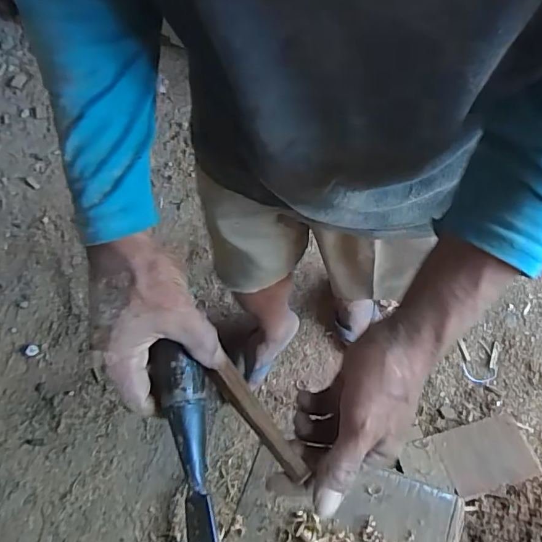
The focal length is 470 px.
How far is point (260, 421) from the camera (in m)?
0.352
